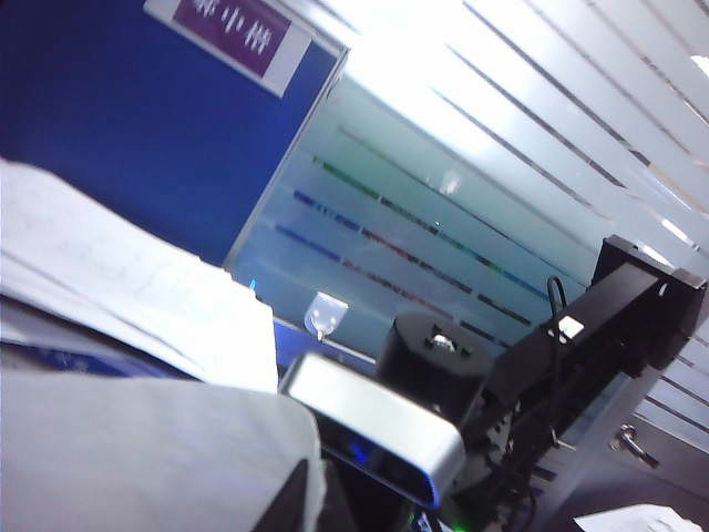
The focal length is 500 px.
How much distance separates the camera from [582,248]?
0.951m

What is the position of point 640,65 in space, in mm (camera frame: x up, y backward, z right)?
(334, -837, 459)

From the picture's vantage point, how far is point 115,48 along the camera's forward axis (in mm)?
574

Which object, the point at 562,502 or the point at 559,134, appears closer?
the point at 559,134

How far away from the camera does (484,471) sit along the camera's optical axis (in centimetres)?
33.6

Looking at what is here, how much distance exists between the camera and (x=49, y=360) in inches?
17.74

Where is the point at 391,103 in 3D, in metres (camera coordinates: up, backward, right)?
(0.246, -0.757, 0.042)

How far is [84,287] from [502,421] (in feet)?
1.230

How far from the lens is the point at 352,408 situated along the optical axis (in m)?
0.187

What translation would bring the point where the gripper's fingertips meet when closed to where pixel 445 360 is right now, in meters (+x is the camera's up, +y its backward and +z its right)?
(-0.013, -0.178, 0.054)

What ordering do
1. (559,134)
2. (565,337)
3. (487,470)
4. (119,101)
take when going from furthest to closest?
(559,134) → (119,101) → (565,337) → (487,470)

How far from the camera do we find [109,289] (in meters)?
0.477

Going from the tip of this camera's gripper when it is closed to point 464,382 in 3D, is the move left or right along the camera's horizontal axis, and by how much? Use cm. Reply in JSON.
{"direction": "right", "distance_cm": 6.3}

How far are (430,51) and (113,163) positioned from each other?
46.3 centimetres

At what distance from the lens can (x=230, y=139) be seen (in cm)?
64.6

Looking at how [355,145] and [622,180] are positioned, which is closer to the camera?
[355,145]

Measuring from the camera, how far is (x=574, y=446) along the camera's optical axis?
3.664 feet

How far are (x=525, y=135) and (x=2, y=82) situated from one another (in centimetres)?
72.1

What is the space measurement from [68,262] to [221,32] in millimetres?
319

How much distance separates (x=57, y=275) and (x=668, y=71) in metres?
0.950

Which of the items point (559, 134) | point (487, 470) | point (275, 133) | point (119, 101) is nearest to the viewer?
point (487, 470)

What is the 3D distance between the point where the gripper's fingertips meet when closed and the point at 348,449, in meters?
0.095

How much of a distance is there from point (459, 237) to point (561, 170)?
0.691 feet

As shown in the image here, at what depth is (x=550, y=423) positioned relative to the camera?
0.405 m

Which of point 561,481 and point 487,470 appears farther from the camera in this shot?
point 561,481

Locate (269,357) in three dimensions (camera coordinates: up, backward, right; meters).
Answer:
(-0.100, -0.559, -0.105)

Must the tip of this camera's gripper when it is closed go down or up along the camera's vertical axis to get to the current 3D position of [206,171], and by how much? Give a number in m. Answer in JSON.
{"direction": "up", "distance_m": 0.162}
